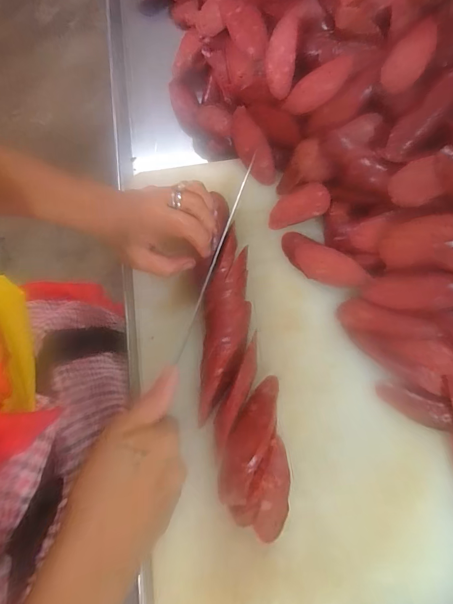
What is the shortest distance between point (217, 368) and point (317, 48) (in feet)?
1.120

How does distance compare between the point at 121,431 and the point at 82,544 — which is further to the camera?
the point at 121,431

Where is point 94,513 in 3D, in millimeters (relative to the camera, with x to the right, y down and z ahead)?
(-78, 121, 253)

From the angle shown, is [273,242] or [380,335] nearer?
[380,335]

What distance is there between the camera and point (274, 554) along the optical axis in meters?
0.338

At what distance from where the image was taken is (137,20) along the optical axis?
455 millimetres

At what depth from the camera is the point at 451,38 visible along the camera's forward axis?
25.2 centimetres

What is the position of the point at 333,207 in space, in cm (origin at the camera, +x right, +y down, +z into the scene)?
(11.9, -10.7, 34.1)

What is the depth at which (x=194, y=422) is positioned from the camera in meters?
0.338

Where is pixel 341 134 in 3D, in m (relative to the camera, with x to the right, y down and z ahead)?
(0.124, -0.180, 0.312)

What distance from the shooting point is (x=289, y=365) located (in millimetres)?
339

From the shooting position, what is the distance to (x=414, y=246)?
30.1 centimetres

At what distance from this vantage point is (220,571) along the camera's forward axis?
34.0 cm

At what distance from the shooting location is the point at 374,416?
12.94 inches

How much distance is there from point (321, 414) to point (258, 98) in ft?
1.110

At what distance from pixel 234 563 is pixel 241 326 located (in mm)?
189

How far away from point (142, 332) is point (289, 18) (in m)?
0.376

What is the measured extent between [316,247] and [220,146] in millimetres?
175

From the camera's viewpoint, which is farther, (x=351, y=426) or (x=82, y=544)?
(x=351, y=426)

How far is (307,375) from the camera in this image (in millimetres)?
336

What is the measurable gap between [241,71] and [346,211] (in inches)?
8.42
